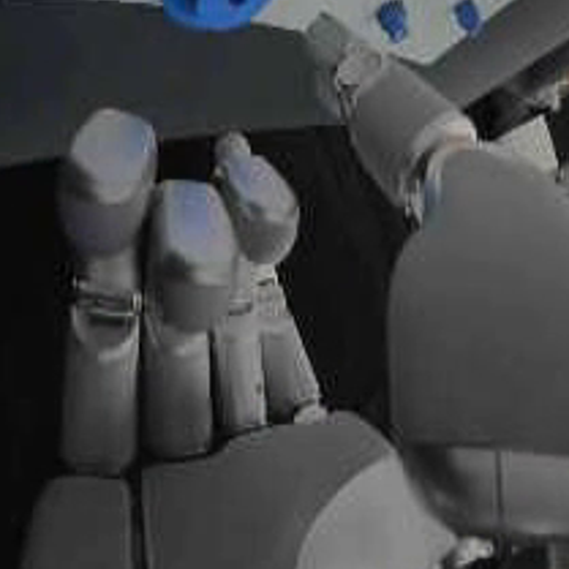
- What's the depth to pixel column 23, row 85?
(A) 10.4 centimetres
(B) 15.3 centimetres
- B
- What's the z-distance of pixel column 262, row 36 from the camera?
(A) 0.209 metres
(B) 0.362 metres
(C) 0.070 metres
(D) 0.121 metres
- A
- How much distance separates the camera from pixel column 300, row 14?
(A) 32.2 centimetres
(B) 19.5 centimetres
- B
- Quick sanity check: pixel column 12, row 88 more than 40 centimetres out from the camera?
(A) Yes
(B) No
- B
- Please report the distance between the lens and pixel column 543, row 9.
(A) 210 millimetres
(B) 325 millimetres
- B
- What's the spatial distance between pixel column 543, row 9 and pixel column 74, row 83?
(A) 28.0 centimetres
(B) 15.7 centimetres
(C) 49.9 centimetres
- C
